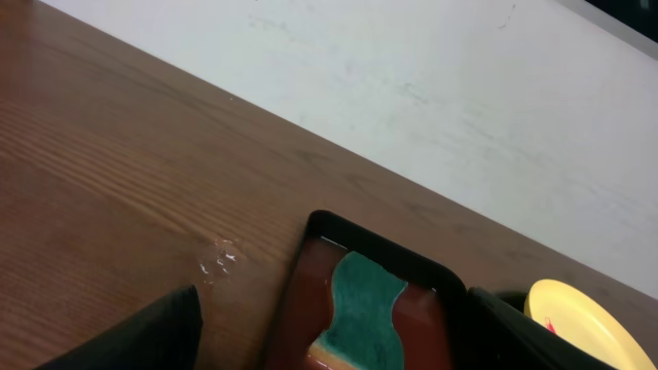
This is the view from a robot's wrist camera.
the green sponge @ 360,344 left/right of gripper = right
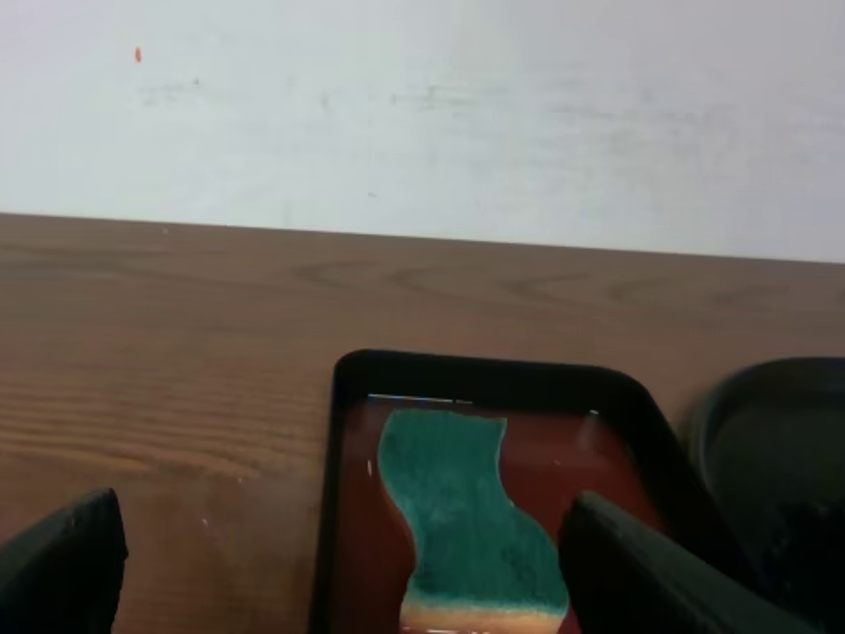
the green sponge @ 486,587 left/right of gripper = right
